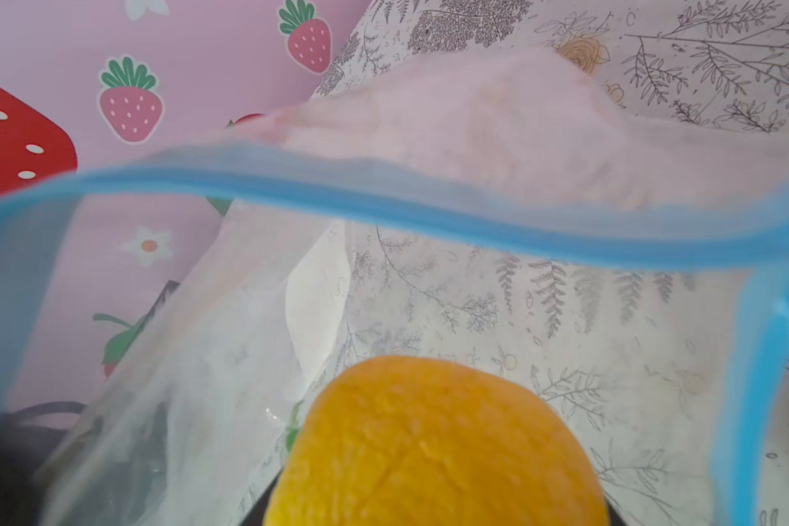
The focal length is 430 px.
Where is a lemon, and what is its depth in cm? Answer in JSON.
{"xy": [436, 515], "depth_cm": 6.2}
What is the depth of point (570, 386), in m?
0.211
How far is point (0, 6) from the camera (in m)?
0.450
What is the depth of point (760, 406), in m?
0.162
